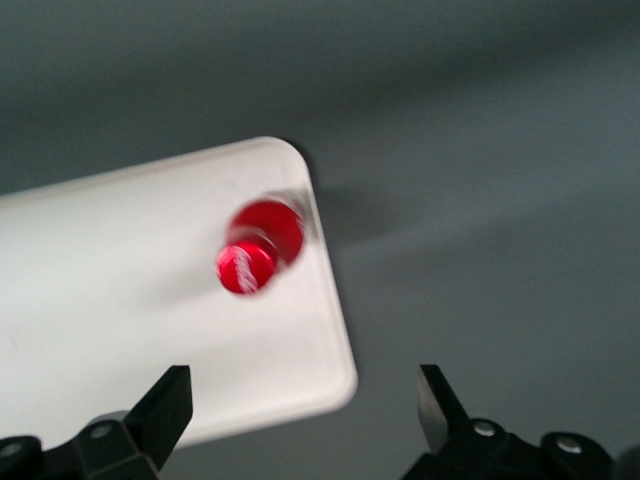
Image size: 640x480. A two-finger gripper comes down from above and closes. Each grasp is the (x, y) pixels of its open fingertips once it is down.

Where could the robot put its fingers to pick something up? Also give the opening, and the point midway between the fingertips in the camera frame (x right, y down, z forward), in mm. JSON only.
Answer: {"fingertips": [[209, 226], [294, 276]], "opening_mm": 54, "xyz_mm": [-40, 6, 213]}

